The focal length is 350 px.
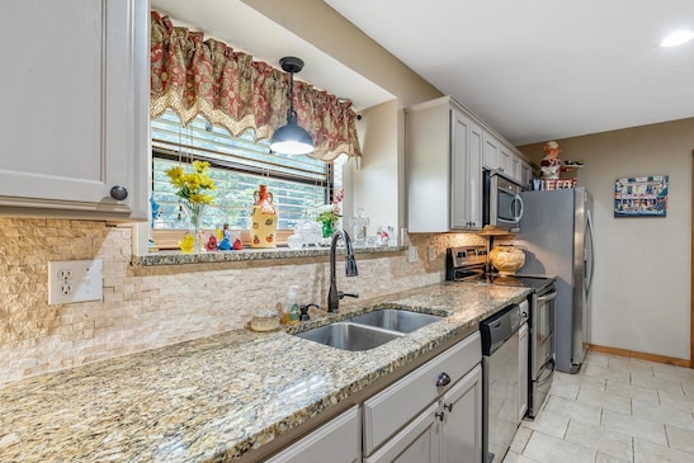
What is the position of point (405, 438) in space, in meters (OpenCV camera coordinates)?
(0.18, 0.66, 1.07)

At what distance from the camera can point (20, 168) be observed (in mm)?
664

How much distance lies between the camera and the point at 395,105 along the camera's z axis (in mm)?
2298

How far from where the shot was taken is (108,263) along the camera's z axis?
3.48 feet

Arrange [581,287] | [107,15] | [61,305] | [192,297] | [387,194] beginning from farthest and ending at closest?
[581,287], [387,194], [192,297], [61,305], [107,15]

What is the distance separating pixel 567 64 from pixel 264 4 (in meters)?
2.01

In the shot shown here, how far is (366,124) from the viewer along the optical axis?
2.43 meters

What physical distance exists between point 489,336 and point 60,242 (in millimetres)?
1667

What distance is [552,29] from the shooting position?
1983 mm

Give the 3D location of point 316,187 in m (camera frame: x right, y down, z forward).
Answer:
(-0.20, -0.28, 2.26)

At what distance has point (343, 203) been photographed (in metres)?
2.40

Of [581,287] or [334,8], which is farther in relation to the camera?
[581,287]

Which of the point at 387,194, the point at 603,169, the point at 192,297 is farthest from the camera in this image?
the point at 603,169

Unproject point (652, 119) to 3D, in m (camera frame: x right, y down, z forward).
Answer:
(2.96, -1.07, 3.42)

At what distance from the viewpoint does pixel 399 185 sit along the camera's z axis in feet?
7.53

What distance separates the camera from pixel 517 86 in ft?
8.86

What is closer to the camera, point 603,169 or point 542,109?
point 542,109

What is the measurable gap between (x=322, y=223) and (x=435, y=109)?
3.44ft

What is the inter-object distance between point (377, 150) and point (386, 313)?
1.11 metres

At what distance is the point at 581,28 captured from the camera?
1969 mm

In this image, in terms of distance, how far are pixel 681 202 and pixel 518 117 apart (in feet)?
5.95

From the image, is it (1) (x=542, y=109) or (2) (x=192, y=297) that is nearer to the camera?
(2) (x=192, y=297)

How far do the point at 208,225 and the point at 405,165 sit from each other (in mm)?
1361
